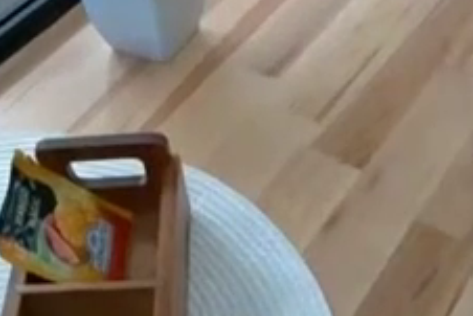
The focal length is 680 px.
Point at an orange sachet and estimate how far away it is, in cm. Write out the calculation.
Pixel: (63, 220)
Edge pixels: (4, 201), (126, 270)
Size in pixels = √((126 − 4)² + (270 − 201)²) = 140 px
True size ≈ 7.5 cm
Distance = focal length × true size / size in pixels = 680 × 7.5 / 140 = 36.4 cm
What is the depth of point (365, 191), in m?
0.42
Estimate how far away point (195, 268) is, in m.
0.39
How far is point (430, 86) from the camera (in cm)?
47.7
